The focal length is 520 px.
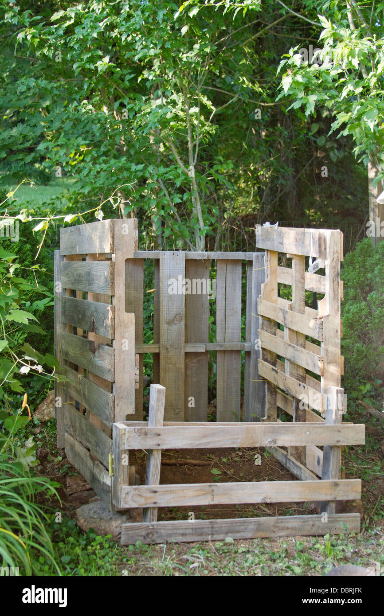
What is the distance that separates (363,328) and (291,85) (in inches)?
100

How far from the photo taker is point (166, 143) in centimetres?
643

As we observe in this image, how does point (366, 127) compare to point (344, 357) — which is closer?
point (366, 127)

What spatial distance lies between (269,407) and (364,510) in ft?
3.91

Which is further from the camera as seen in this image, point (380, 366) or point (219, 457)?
point (380, 366)

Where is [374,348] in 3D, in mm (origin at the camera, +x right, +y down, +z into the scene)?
(1884, 414, 5352)

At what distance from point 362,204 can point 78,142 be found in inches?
283

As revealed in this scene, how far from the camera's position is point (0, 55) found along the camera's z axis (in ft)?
24.1

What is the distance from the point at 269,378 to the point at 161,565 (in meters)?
1.92

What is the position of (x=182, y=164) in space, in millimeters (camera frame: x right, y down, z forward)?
(-115, -1659, 5992)

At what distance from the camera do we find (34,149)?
12.2 m

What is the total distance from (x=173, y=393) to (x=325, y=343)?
1550 millimetres

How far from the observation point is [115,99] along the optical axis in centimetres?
653

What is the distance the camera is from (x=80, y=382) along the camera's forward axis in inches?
164

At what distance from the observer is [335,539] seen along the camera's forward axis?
10.8 ft

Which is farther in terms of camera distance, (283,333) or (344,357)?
(344,357)

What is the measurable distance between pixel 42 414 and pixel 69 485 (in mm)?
1467

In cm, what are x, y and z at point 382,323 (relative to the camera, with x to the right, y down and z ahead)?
(197, 16, 536)

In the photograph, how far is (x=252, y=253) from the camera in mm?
4738

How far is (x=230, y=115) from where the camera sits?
24.8 ft

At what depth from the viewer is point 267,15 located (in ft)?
22.0
